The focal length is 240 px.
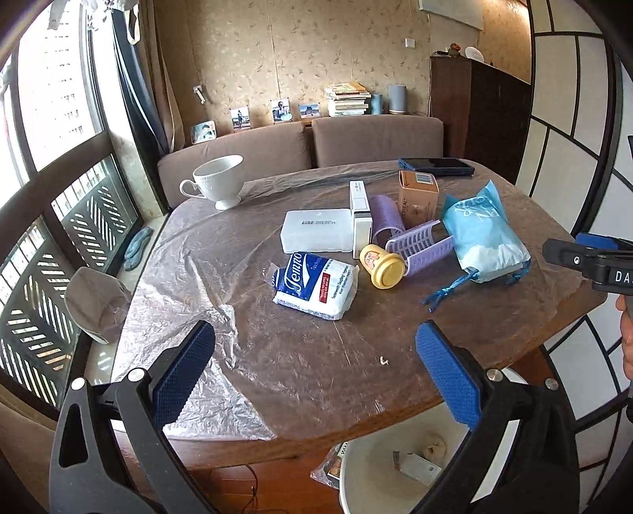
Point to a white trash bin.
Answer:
(368, 467)

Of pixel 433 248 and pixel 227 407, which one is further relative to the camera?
pixel 433 248

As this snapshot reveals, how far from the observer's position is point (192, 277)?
265 mm

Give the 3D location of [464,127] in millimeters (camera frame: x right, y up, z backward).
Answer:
(1043, 910, -1267)

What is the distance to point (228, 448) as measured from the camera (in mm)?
128

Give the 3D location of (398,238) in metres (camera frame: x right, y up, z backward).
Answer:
(0.082, 0.020, -0.226)

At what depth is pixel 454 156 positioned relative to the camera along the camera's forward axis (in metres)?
1.48

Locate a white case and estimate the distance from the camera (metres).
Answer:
(317,235), 0.266 metres

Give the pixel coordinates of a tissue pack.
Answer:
(315, 285)

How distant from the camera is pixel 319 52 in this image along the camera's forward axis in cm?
119.9

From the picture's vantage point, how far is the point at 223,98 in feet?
4.22

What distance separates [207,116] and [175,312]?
161.6 centimetres

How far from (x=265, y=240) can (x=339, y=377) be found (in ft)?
0.63

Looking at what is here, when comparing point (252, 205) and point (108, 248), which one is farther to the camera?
point (108, 248)

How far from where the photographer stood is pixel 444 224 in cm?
26.8

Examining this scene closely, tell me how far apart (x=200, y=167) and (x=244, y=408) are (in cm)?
36.3

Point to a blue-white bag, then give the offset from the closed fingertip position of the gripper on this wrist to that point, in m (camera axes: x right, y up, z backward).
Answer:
(481, 237), offset (0.171, 0.056, -0.075)

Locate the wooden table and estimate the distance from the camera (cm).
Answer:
[336, 376], 17.0 cm

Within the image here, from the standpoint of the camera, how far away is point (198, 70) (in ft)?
3.61

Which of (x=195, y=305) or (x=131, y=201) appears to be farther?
(x=131, y=201)

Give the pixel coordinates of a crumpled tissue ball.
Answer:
(435, 445)

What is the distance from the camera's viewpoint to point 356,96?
1324 millimetres

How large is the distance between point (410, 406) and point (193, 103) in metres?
1.82
